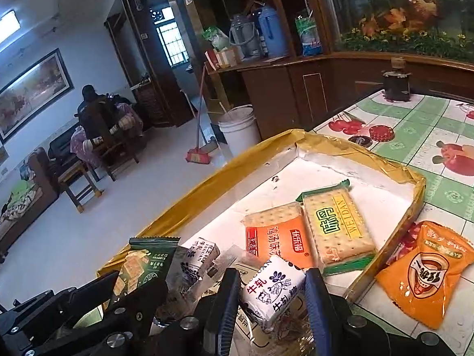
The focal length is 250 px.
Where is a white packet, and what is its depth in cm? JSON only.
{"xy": [274, 293], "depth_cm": 11.1}
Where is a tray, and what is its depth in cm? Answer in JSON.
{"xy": [414, 199], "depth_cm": 18.4}
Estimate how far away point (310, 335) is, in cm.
13.1
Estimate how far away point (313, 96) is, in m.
1.330
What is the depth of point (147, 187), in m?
2.182
